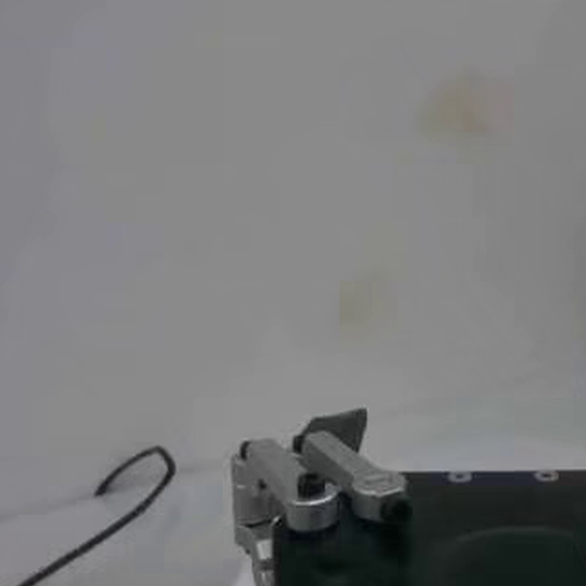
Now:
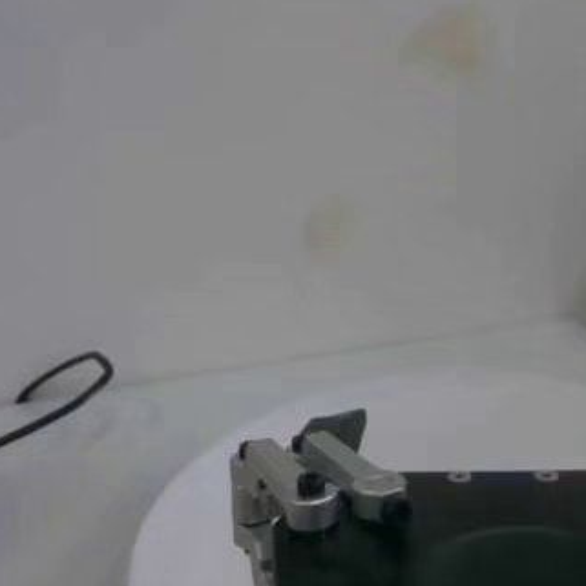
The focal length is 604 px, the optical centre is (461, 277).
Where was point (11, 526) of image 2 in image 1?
out of view
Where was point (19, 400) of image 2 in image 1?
[98, 493]
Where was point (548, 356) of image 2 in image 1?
out of view
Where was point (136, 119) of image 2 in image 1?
[175, 226]
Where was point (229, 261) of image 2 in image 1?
[273, 347]
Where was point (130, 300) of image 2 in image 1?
[187, 392]
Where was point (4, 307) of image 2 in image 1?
[77, 410]
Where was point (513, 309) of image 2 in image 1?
[551, 361]
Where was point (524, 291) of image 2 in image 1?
[560, 342]
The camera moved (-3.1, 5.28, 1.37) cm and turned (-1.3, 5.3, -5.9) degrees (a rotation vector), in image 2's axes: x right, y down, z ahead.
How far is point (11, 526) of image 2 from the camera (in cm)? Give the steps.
Same point in image 1: out of view, so can't triangulate
Depth ≈ 39.6 cm
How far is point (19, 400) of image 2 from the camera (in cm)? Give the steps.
Same point in image 1: (98, 493)
Lens distortion: too large to triangulate
Depth ≈ 60.1 cm
